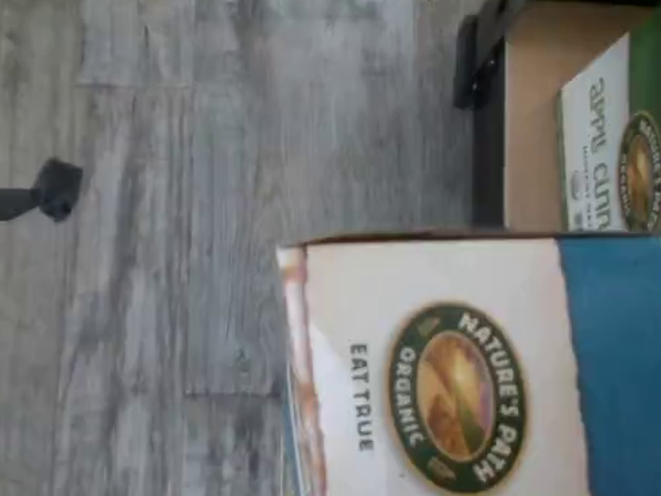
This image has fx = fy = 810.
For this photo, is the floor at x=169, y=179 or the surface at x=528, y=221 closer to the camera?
The surface at x=528, y=221.
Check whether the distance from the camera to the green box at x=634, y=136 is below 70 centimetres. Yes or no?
Yes.
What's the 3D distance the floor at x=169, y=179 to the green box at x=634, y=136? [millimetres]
259 millimetres.
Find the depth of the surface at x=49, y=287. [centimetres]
45.6 centimetres.
